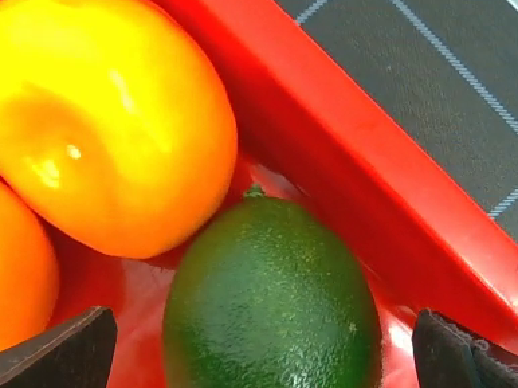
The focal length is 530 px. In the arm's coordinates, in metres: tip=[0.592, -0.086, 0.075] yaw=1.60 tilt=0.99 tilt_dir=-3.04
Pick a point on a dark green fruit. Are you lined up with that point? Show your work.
Dark green fruit: pixel (271, 343)
Going straight down, the gripper lands at: (260, 324)
Error right in the picture ≈ 0.004 m
Error up in the picture ≈ -0.005 m
Picture right, in the arm's axes = (cos(yaw), sin(yaw)) = (cos(1.60), sin(1.60)) = (-0.029, 1.000)
Picture up, in the arm's axes = (-sin(yaw), cos(yaw)) = (-1.000, -0.029)
Move = error right × picture right + error up × picture up = 0.004 × (-0.029, 1.000) + (-0.005) × (-1.000, -0.029) = (0.005, 0.004) m
Target = tip + move = (0.592, -0.086) + (0.005, 0.004) = (0.597, -0.082) m
Distance to move = √(0.005² + 0.004²) = 0.006 m
Lined up (within 0.02 m)? 0.006 < 0.02, so yes
